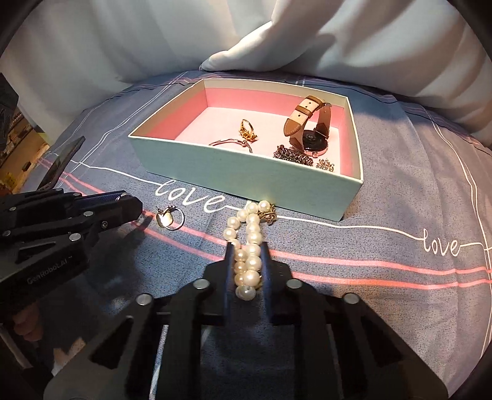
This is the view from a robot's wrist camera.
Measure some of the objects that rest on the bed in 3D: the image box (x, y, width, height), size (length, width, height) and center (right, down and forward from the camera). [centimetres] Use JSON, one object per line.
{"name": "light blue box", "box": [128, 78, 235, 143], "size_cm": [20.8, 16.1, 4.5], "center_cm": [0.6, -7.9, 18.5]}

